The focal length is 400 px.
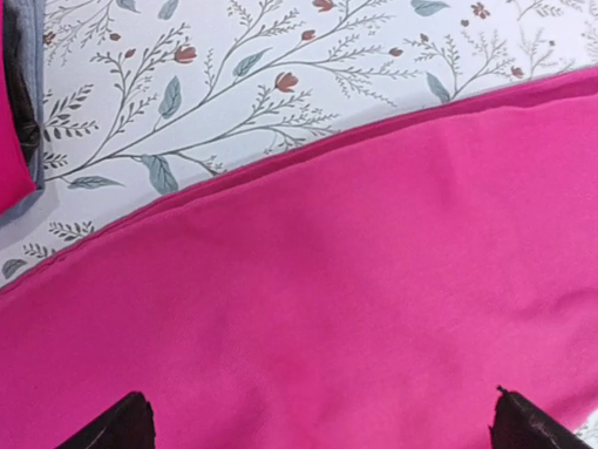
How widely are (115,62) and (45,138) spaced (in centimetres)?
7.3

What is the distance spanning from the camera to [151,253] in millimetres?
219

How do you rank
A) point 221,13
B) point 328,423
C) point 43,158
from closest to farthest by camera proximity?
point 328,423 < point 43,158 < point 221,13

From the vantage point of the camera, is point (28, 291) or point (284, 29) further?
point (284, 29)

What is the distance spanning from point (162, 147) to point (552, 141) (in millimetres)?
261

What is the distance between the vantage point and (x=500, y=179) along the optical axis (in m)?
0.226

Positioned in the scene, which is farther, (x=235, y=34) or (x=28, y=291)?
(x=235, y=34)

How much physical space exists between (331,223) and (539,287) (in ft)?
0.451

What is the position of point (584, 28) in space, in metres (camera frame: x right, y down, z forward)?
(0.258, -0.178, 0.268)

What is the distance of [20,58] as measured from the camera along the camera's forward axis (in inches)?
8.88

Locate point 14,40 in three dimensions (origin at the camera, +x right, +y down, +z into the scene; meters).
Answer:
(-0.213, -0.134, 0.224)

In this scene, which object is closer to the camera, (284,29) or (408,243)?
(408,243)

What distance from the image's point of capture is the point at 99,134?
0.782 ft

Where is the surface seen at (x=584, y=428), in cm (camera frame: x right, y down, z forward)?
(20.0, 14.7, 20.7)

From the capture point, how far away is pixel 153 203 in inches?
9.09

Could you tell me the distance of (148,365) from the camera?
205 millimetres

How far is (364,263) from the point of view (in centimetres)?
21.5

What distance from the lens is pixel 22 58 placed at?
0.745ft

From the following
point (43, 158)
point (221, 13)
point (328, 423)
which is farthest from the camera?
point (221, 13)

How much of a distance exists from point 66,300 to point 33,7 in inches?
9.19

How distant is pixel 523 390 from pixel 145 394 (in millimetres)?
224

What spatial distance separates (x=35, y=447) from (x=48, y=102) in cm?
23.6

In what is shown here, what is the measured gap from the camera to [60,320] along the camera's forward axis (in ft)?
0.695
